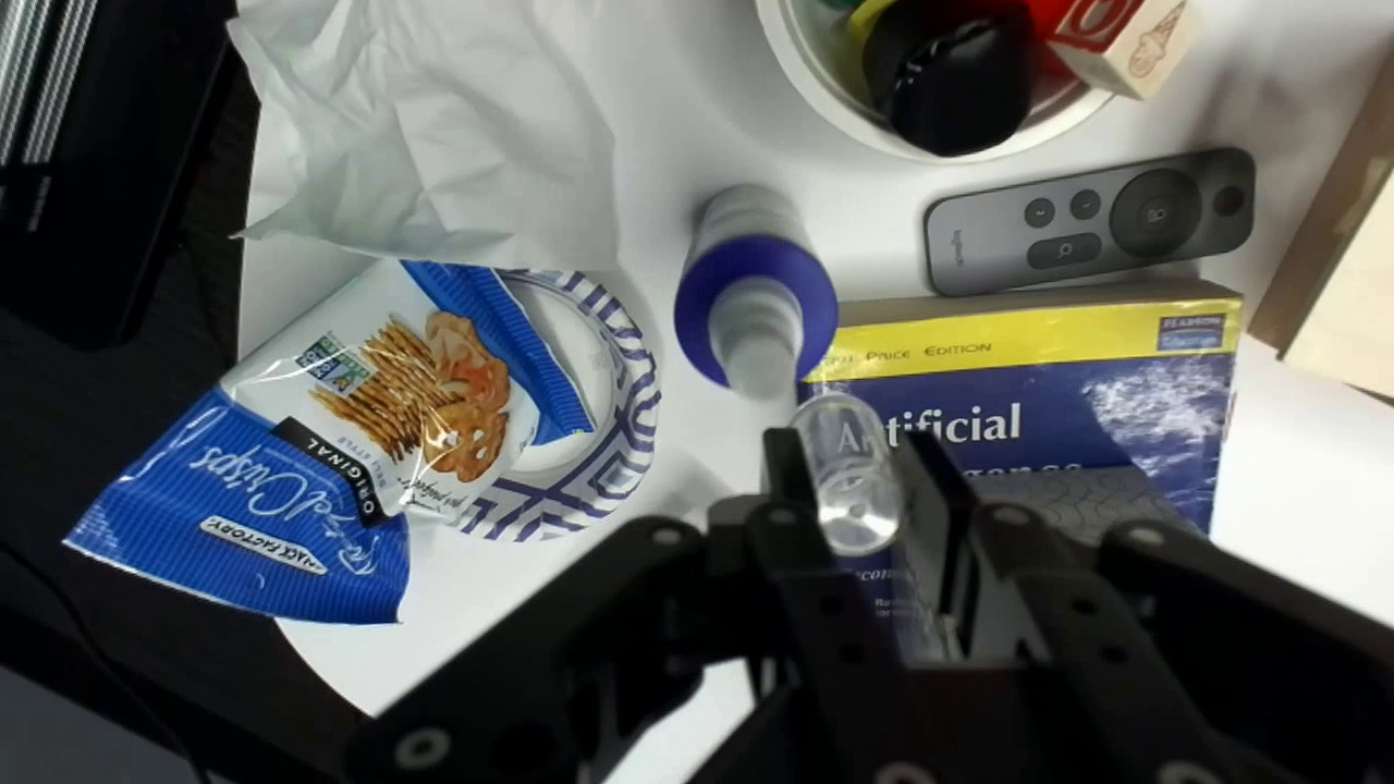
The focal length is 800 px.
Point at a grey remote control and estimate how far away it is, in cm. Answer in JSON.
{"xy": [1089, 222], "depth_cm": 35.2}
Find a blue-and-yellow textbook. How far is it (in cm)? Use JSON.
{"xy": [1046, 382], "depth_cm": 34.4}
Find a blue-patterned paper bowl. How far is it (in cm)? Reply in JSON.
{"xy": [626, 436], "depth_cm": 38.3}
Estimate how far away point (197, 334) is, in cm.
134.0
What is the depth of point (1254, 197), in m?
0.34
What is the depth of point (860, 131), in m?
0.30
